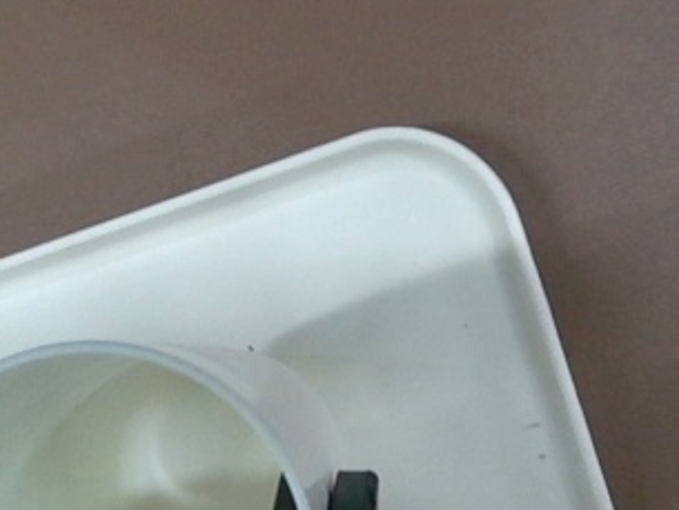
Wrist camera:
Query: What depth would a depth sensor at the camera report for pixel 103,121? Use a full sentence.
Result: Relative to the camera, pixel 103,121 sits at a depth of 10.0 inches.
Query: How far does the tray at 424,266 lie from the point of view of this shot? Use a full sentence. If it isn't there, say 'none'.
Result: The distance from the camera to the tray at 424,266 is 9.0 inches.
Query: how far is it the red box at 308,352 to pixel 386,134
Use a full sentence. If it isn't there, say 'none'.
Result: none
